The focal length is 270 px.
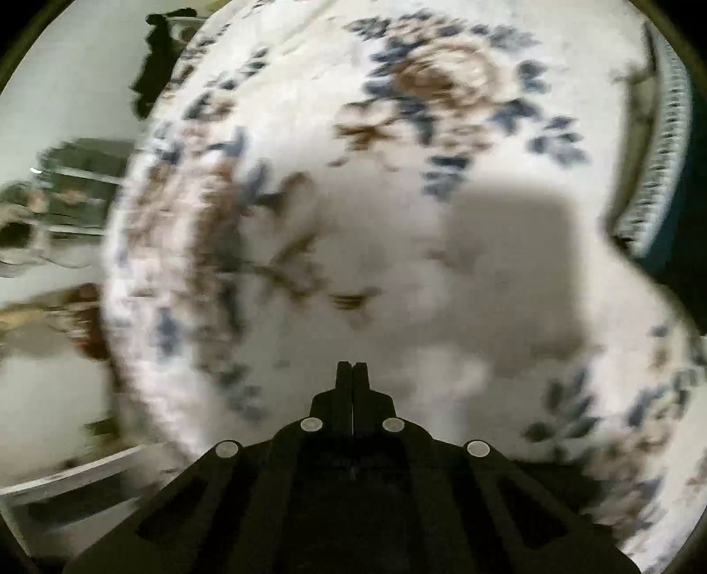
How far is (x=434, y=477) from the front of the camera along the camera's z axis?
54 mm
